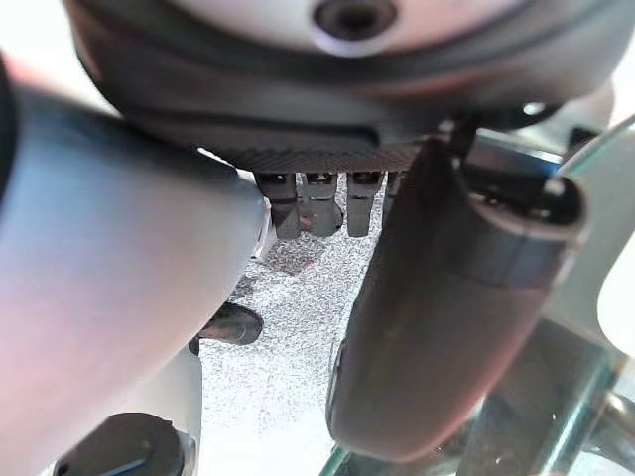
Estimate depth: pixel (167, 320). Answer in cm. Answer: 8.0 centimetres
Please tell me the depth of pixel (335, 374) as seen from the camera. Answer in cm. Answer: 9.4 centimetres
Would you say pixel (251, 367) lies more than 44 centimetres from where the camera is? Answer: Yes
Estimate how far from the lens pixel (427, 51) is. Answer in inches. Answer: 1.9 inches
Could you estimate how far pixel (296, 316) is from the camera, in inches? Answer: 22.6 inches
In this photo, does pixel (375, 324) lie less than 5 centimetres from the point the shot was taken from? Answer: No
